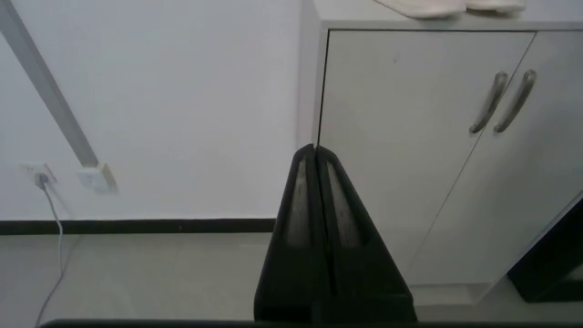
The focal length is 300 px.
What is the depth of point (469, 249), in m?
0.619
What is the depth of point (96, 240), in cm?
86.3
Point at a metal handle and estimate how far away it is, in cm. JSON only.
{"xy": [529, 78], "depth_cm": 36.2}
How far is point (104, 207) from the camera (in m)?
0.812
